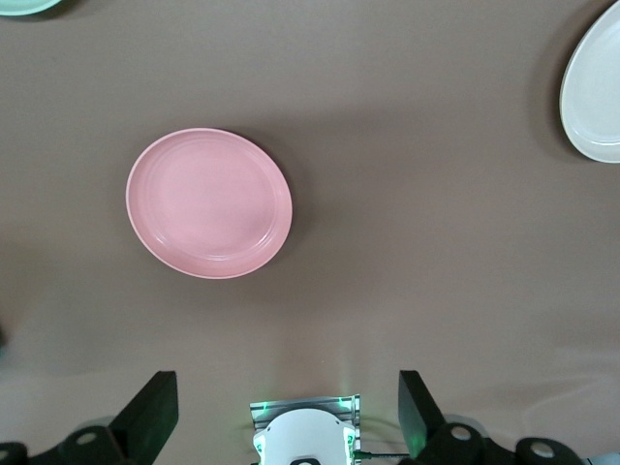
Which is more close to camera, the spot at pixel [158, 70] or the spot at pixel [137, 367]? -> the spot at pixel [158, 70]
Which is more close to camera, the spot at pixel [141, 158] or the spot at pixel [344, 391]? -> the spot at pixel [141, 158]
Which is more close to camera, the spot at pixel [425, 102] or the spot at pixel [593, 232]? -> the spot at pixel [425, 102]
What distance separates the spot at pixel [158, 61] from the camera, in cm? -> 39.9 cm
